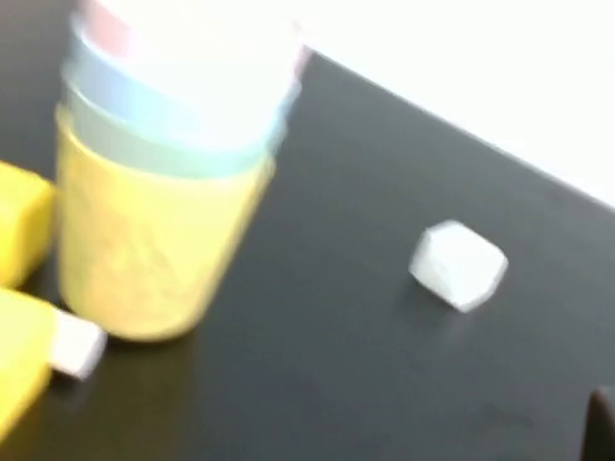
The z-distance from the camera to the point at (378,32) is 61.3 cm.
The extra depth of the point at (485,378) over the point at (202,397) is 6.2 cm.
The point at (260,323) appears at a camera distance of 33.5 cm.
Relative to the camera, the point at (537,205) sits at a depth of 52.6 cm.
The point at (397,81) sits 62.0 cm from the camera.
